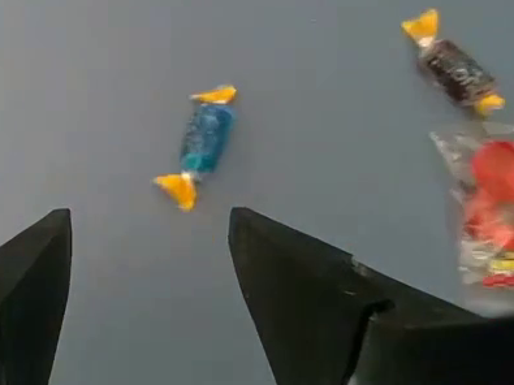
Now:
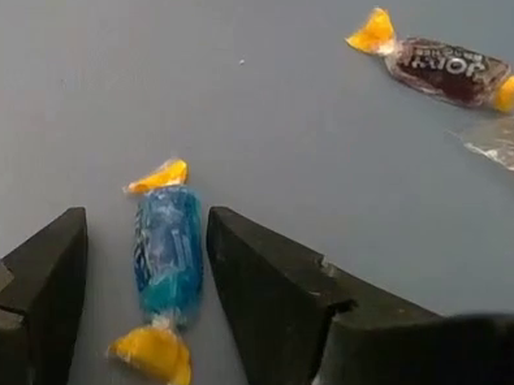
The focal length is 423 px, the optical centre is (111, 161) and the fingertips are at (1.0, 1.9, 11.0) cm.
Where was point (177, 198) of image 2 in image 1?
[220, 113]
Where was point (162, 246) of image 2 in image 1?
[200, 138]
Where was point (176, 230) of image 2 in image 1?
[211, 132]
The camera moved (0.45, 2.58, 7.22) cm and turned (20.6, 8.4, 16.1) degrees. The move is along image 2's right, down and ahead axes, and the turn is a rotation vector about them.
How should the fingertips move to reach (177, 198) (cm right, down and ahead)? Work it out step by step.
Match in image 1: (220, 113)
Lens distortion: small
Corrected for the turn = (220, 113) rotated by (-20.6, -8.4, -16.1) degrees = (161, 245)
Disparity in y = 245 − 198 = 47 px
Pixels from centre = 245 − 161 = 84 px
Depth = (focal length × move down − pixels from centre × move ahead) ÷ disparity = (423 × 2.58 − 84 × 7.22) ÷ 47 = (1091.34 − 606.48) ÷ 47 = 484.86 ÷ 47 = 10.3 cm
Right of the camera = (x − centre x) × depth ÷ focal length = (177 − 111) × 10.3 ÷ 423 = 1.6 cm
Down from the camera = (y − centre y) × depth ÷ focal length = (198 − 161) × 10.3 ÷ 423 = 0.9 cm
Offset = (right, down, depth) − fingertips = (1.6, 0.9, 10.3) − (1.0, 1.9, 11.0) = (0.6, -1.0, -0.7) cm
If I closed now, would that point be between the fingertips? maybe
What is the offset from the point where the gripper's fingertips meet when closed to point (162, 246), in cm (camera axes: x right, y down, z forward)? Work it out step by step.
Match in image 1: (200, 138)
Lens distortion: small
Corrected for the turn = (200, 138) rotated by (-20.6, -8.4, -16.1) degrees = (151, 275)
Disparity in y = 275 − 246 = 29 px
Pixels from centre = 275 − 161 = 114 px
Depth = (focal length × move down − pixels from centre × move ahead) ÷ disparity = (423 × 2.58 − 114 × 7.22) ÷ 29 = (1091.34 − 823.08) ÷ 29 = 268.26 ÷ 29 = 9.3 cm
Right of the camera = (x − centre x) × depth ÷ focal length = (162 − 111) × 9.3 ÷ 423 = 1.1 cm
Down from the camera = (y − centre y) × depth ÷ focal length = (246 − 161) × 9.3 ÷ 423 = 1.9 cm
Offset = (right, down, depth) − fingertips = (1.1, 1.9, 9.3) − (1.0, 1.9, 11.0) = (0.1, 0.0, -1.7) cm
If I closed now, would that point be between the fingertips? yes
